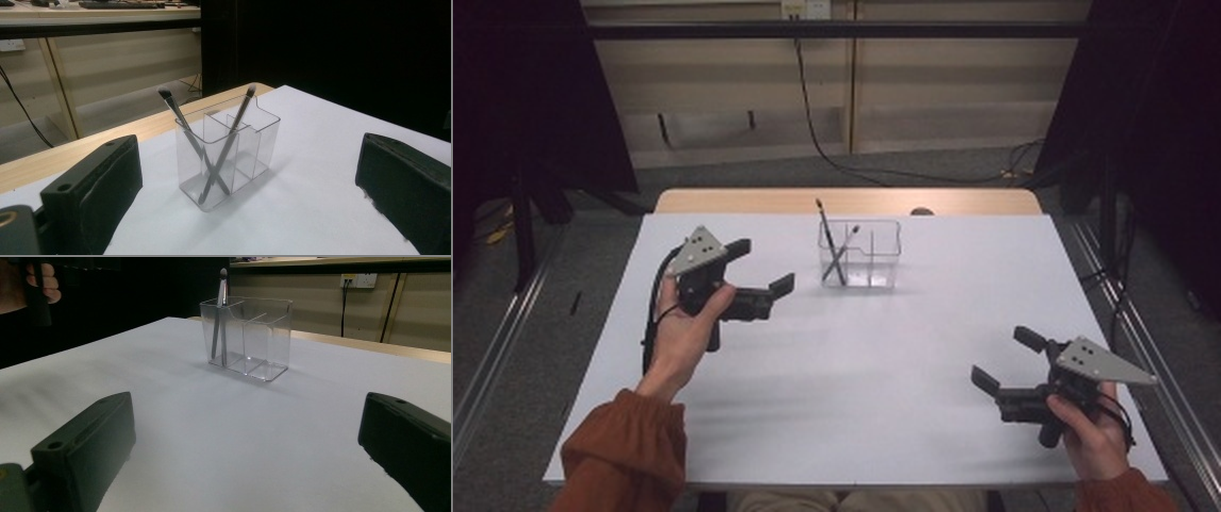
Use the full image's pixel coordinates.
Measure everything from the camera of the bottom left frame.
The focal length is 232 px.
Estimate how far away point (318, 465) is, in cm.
19.8
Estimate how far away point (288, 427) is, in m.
0.24
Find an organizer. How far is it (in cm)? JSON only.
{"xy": [247, 337], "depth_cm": 31.3}
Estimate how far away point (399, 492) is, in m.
0.17
